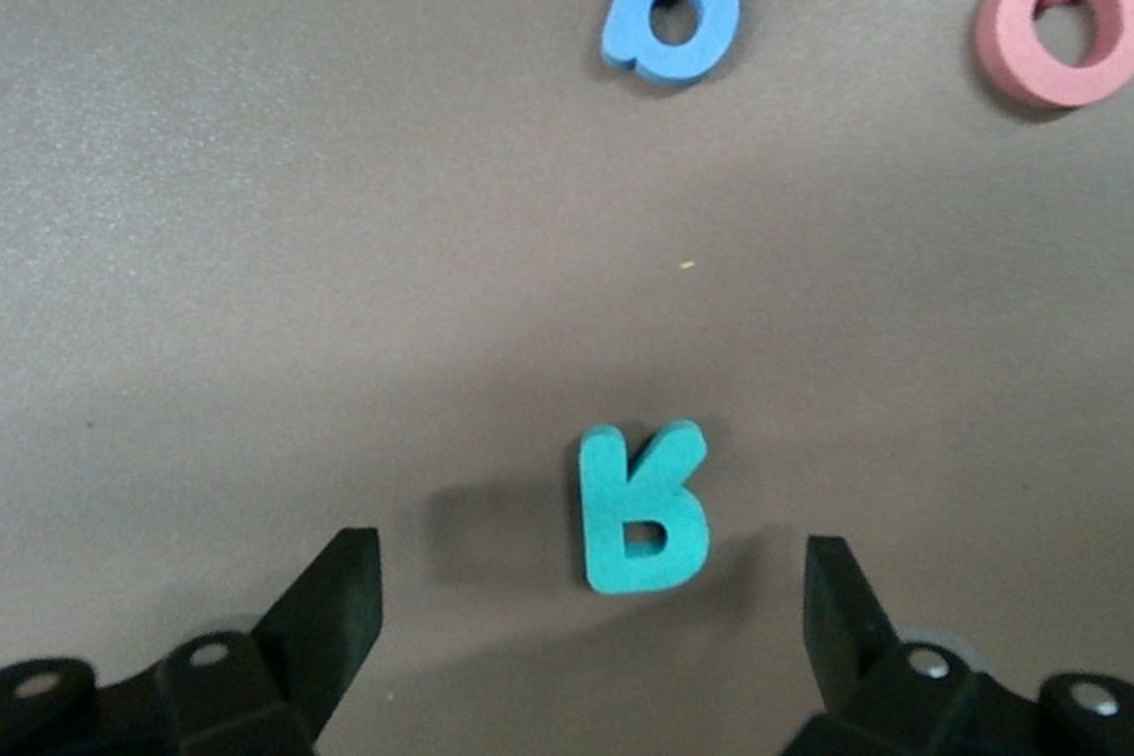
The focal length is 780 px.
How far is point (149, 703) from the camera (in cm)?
10.2
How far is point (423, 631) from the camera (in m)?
0.160
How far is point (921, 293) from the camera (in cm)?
15.7
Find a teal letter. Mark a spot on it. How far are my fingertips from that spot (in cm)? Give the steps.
Where the fingertips would meet: at (593, 577), depth ≈ 16.4 cm
Teal letter: at (643, 507), depth ≈ 15.2 cm
Forward = object depth - fingertip depth = 15.2 - 16.4 = -1.2 cm
Right of the fingertips ≈ 1.1 cm
Down from the fingertips ≈ -1.9 cm
Total distance = sqrt(forward^2 + right^2 + down^2) = sqrt((-1.2)^2 + 1.1^2 + (-1.9)^2) = 2.5 cm
